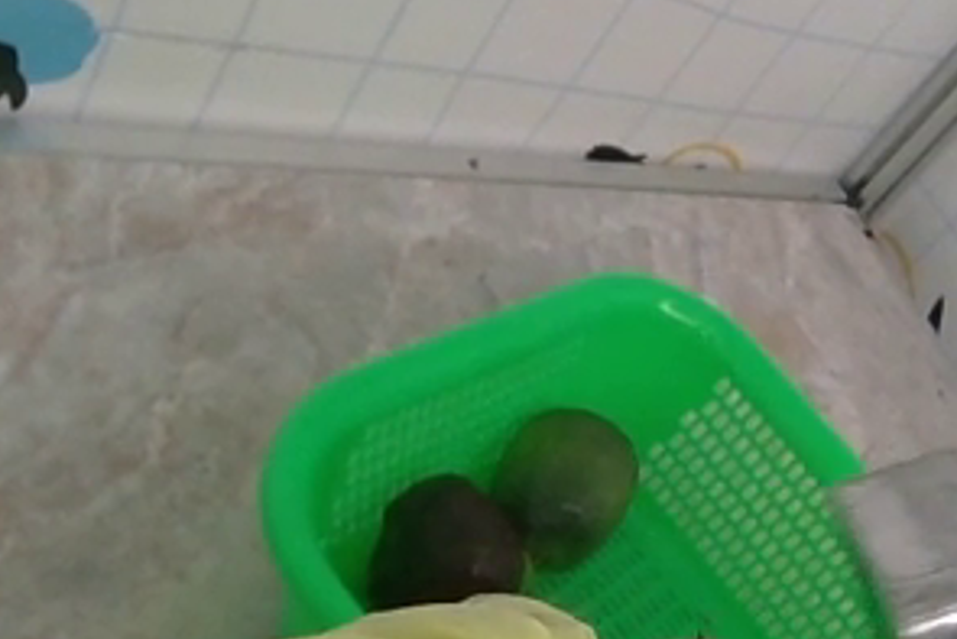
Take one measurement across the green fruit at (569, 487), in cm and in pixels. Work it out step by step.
Actual size ~ 5.8 cm
Endpoints: (515, 434), (612, 530)
Size in pixels = sqrt((612 - 515)**2 + (530 - 434)**2) = 136 px
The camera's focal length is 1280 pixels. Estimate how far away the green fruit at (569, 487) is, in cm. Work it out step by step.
Distance from the camera = focal length * actual size / size in pixels = 1280 * 5.8 / 136 = 54.6 cm
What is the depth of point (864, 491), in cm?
19.6
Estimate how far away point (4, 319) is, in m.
0.51
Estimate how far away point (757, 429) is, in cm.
57.7
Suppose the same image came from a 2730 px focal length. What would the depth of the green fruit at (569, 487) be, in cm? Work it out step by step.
Distance from the camera = focal length * actual size / size in pixels = 2730 * 5.8 / 136 = 116.4 cm
